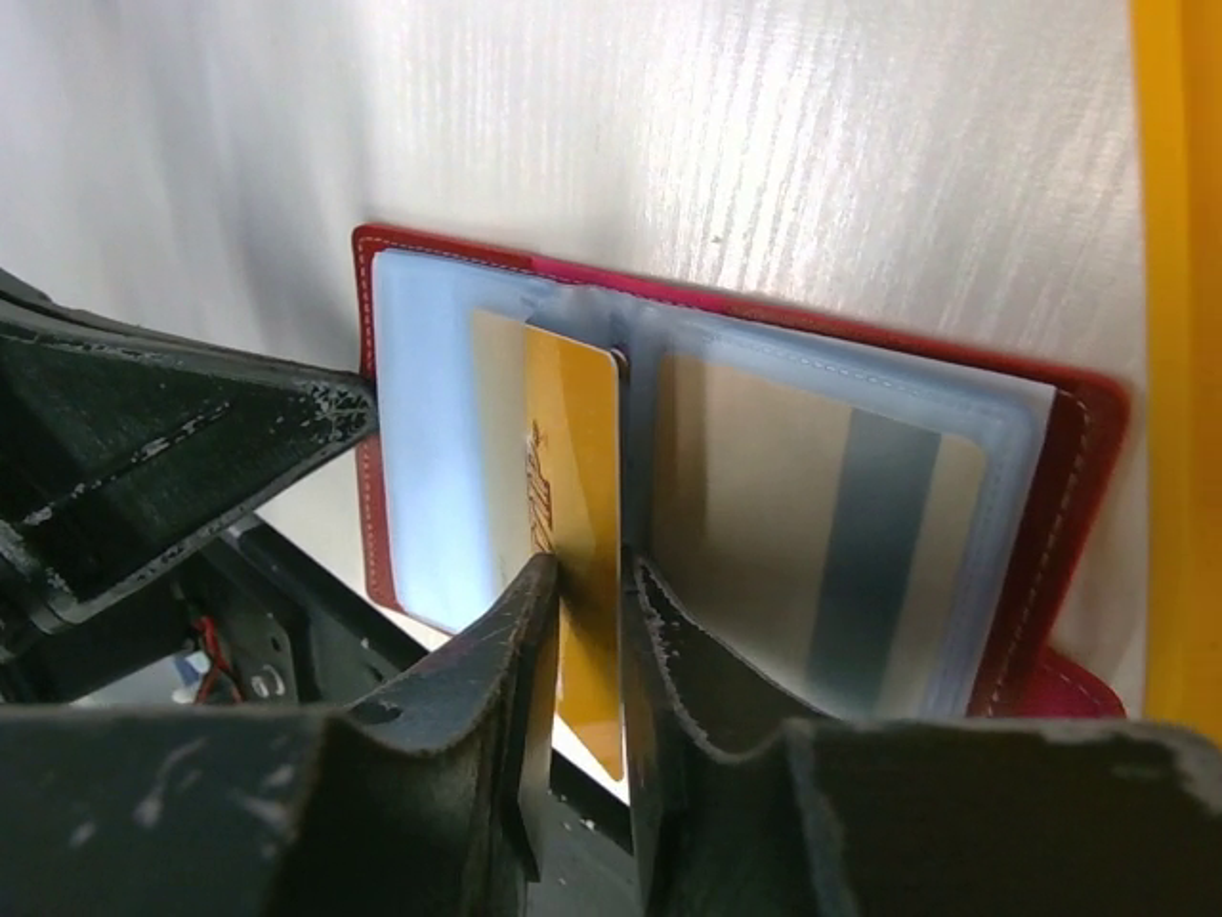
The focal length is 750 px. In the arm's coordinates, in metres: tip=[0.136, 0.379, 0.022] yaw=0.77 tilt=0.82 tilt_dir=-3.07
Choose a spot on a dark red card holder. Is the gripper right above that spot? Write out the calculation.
Dark red card holder: at (1024, 679)
Where the gripper would land: (592, 566)
Gap right in the image: about 0.076 m
Gap up in the image: about 0.004 m
Image right, in the arm's axes = (cos(yaw), sin(yaw)) = (cos(0.77), sin(0.77)) = (0.718, 0.696)
Image up, in the arm's axes = (-sin(yaw), cos(yaw)) = (-0.696, 0.718)
Move = gap right * image right + gap up * image up = 0.076 * (0.718, 0.696) + 0.004 * (-0.696, 0.718) = (0.052, 0.056) m
New position = tip + move = (0.136, 0.379) + (0.052, 0.056) = (0.188, 0.435) m
Length of the move = sqrt(0.052^2 + 0.056^2) = 0.076 m
Lined up (within 0.02 m)? 0.076 >= 0.02, so no
